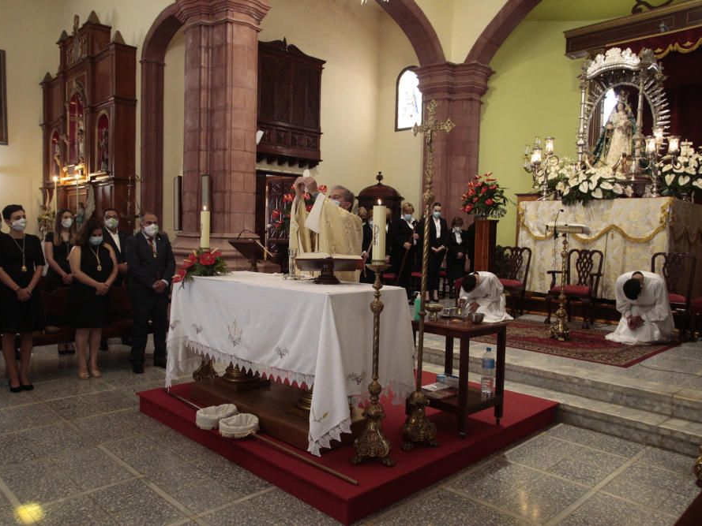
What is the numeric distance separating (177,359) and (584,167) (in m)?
7.21

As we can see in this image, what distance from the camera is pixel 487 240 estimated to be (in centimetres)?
915

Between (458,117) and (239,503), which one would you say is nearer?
(239,503)

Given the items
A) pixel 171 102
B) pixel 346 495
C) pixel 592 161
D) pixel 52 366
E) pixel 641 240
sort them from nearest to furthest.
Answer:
pixel 346 495
pixel 52 366
pixel 641 240
pixel 592 161
pixel 171 102

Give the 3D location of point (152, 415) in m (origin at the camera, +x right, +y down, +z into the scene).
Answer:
(-1.63, 1.25, 4.54)

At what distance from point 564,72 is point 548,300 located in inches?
227

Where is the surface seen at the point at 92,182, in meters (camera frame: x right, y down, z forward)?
(-5.74, -1.79, 12.27)

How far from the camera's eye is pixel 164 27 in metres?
10.8

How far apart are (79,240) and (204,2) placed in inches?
173

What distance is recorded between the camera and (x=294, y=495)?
3230 mm

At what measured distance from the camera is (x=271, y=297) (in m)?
3.60

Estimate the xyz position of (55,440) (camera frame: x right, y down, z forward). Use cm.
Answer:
(-212, 127, 395)

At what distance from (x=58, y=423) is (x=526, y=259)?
6.83 meters

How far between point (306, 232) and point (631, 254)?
5448 millimetres

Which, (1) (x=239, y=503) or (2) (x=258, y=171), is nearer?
(1) (x=239, y=503)

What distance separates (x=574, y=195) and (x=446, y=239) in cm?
214

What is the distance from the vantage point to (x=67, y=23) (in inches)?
556

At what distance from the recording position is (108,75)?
38.6ft

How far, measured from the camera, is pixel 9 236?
5.10 metres

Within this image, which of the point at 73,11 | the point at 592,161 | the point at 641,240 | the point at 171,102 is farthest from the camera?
the point at 73,11

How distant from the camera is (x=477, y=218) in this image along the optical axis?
375 inches

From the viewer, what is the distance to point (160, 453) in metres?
3.78

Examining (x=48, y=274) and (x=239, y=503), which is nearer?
(x=239, y=503)
